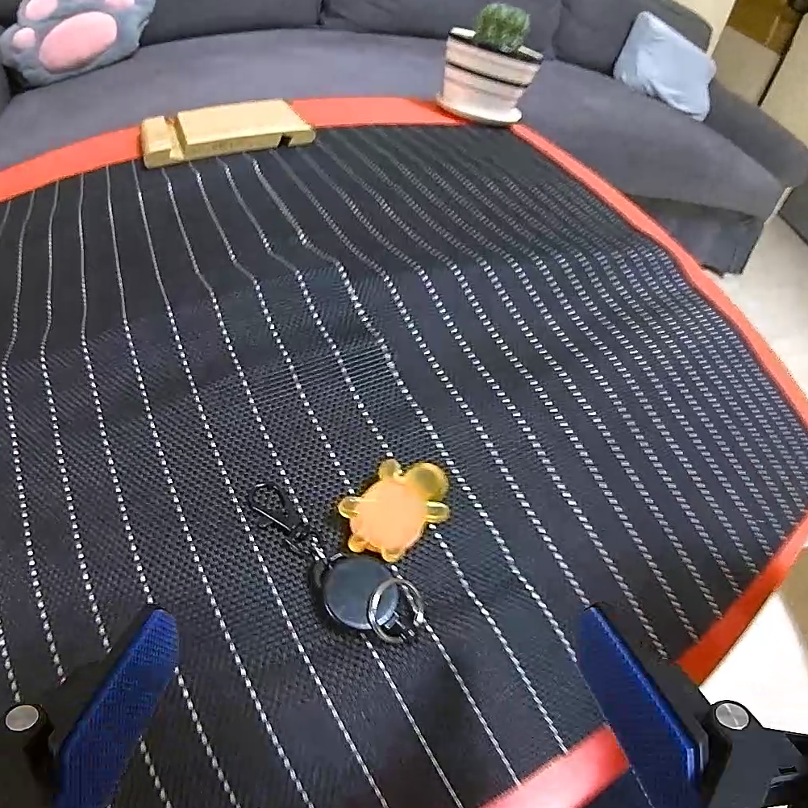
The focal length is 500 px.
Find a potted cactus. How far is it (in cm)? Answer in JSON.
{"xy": [489, 69], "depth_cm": 33.4}
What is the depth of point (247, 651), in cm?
14.5
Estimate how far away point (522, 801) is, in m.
0.131
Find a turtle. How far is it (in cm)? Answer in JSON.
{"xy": [386, 517], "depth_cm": 16.4}
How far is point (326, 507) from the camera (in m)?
0.174
